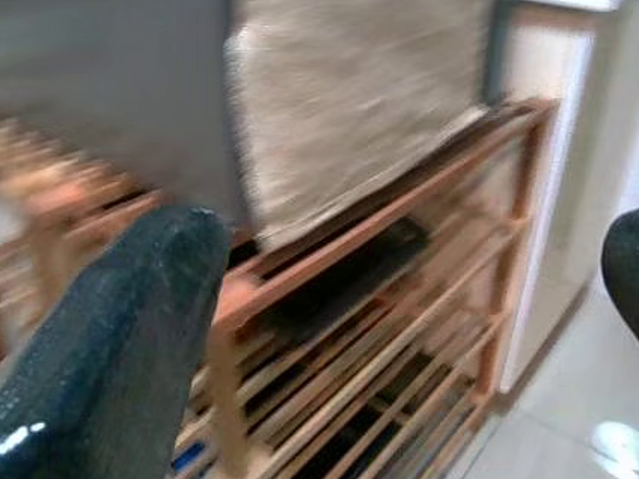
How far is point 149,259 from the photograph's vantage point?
0.253ft

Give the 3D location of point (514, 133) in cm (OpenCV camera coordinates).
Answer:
(23.0, -12.6, 70.4)

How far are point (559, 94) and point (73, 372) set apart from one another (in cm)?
81.5

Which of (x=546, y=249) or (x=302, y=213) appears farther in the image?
(x=546, y=249)

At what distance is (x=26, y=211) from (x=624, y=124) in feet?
3.032

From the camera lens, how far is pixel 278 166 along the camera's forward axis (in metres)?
0.420

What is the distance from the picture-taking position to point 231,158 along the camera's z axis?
16.44 inches

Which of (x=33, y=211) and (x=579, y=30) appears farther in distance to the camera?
(x=579, y=30)

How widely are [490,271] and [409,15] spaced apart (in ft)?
1.775

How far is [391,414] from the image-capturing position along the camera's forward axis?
84.0 centimetres

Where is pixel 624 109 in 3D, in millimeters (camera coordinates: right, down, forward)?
(508, -217, 976)

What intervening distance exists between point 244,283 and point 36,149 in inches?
12.30

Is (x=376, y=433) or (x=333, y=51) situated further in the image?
(x=376, y=433)

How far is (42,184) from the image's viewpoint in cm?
55.4

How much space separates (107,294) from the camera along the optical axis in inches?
2.77

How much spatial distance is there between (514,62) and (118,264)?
0.809 m

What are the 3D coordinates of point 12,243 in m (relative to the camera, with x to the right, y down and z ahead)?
(-0.380, 0.003, 0.798)

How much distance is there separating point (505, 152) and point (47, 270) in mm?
586

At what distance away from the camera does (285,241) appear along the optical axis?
45.0 centimetres

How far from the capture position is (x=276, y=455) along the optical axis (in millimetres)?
545

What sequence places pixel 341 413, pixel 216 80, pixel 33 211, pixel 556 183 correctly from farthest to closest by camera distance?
pixel 556 183, pixel 341 413, pixel 33 211, pixel 216 80

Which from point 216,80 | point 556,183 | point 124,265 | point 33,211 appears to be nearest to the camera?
point 124,265

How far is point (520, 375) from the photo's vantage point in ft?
3.833
